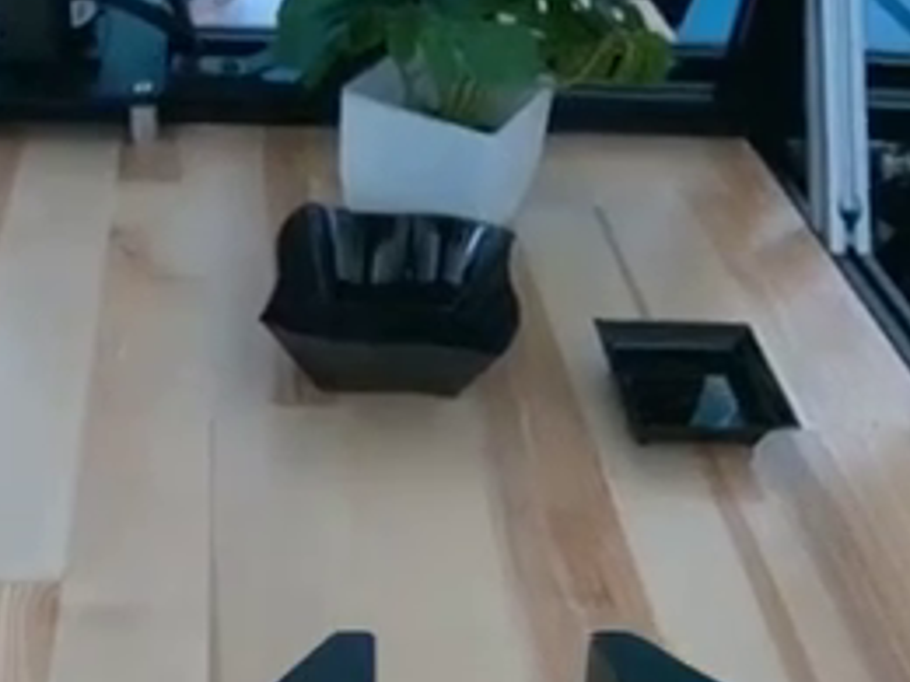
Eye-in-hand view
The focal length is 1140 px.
1. Would you say the single square plate at [694, 379] is wider than 3 inches? True or false?
false
2. Please estimate how far the single square plate at [694, 379] lies from the white pot at [442, 159].
approx. 5 inches
